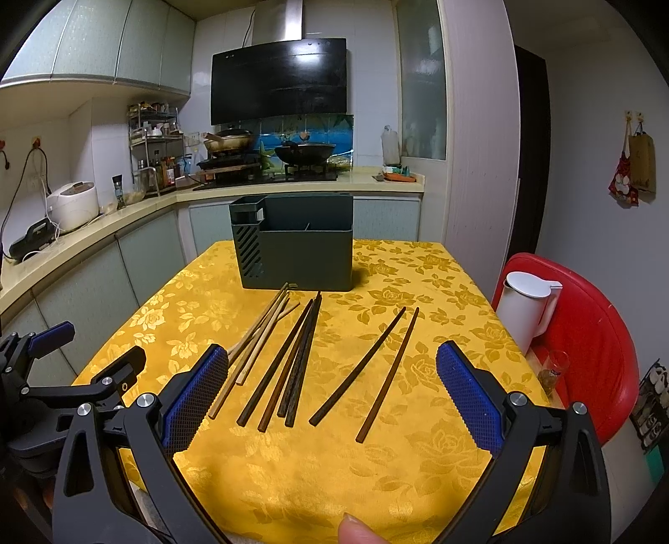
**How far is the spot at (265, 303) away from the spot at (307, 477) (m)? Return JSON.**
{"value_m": 0.297}

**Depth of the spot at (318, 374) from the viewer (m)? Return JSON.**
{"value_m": 0.289}

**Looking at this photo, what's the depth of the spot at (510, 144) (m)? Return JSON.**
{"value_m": 0.689}

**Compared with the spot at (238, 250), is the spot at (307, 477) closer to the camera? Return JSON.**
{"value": true}

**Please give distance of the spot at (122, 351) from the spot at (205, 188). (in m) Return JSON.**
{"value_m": 1.050}

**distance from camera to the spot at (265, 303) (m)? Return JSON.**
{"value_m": 0.425}

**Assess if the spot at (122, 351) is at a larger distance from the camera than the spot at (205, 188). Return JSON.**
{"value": false}

